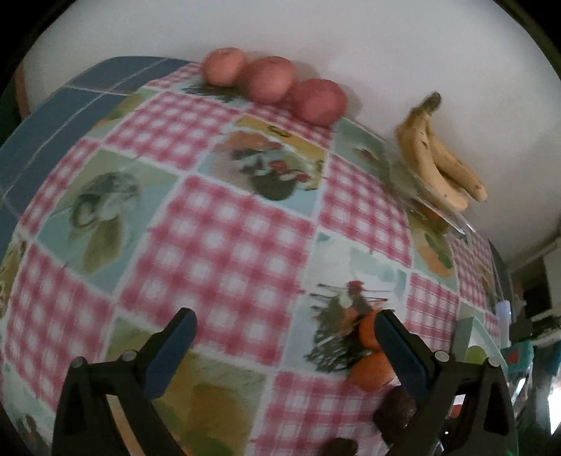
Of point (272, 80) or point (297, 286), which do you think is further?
point (272, 80)

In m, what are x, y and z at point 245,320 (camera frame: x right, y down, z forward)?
(-0.027, 0.052, 0.143)

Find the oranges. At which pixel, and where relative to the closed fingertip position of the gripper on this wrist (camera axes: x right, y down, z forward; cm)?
[370,365], offset (6.5, 5.4, 0.4)

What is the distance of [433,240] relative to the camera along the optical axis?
10.15 inches

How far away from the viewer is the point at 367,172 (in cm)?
26.4

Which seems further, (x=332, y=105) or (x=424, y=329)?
(x=332, y=105)

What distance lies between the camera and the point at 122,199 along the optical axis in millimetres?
141

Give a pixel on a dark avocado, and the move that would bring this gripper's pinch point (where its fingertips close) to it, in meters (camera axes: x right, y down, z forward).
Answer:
(394,414), offset (0.093, 0.105, -0.010)

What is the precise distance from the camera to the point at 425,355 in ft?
0.208

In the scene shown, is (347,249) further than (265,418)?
Yes

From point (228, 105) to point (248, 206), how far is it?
162 mm

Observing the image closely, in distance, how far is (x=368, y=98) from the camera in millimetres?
284

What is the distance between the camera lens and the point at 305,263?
175mm

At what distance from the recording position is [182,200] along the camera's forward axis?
16.0 cm

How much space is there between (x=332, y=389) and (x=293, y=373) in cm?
3.7

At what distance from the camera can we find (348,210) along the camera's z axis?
21.3cm

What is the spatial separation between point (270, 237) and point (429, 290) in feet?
0.653

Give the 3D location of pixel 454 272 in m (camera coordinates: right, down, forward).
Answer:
(0.257, 0.040, 0.249)

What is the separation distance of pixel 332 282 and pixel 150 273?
0.471 ft
